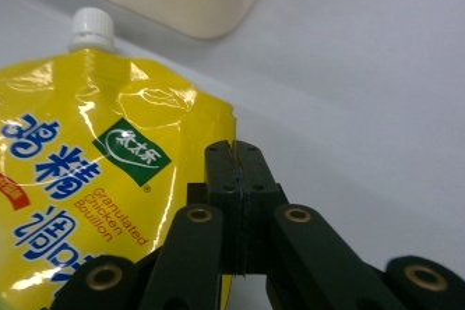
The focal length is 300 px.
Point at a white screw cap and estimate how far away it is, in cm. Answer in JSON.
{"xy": [92, 25], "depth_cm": 13.5}
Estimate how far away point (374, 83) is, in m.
0.15
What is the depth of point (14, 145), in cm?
12.1
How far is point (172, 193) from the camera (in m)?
0.10
